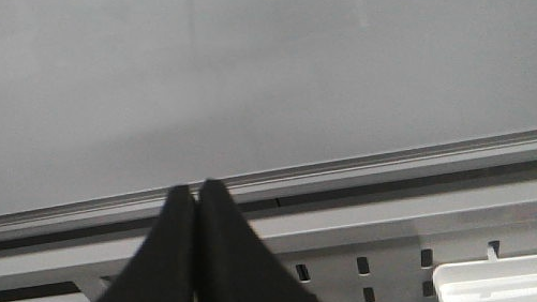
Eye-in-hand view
Can you see if the whiteboard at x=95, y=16 is left of the fingertips?
[A] Yes [B] No
A
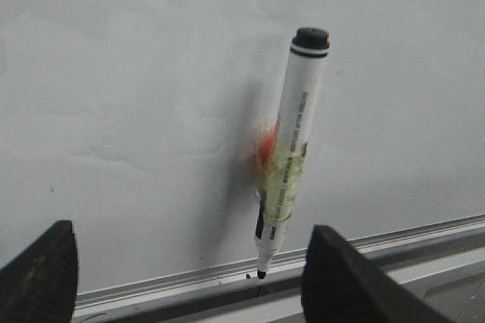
Can you see if the whiteboard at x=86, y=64 is left of the fingertips?
[A] Yes [B] No
A
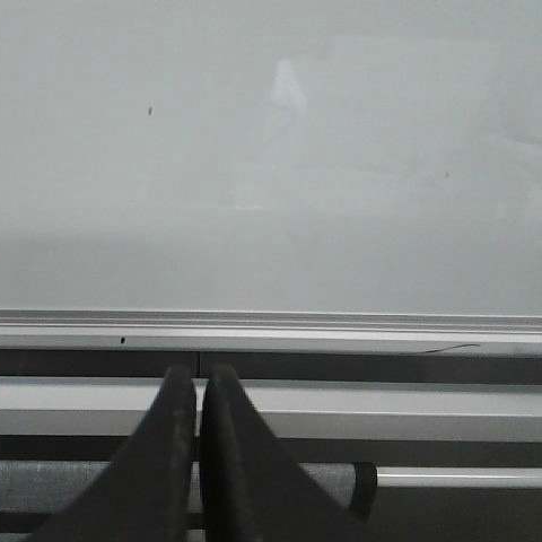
Can you see if the whiteboard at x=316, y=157 is left of the fingertips?
[A] No [B] Yes
A
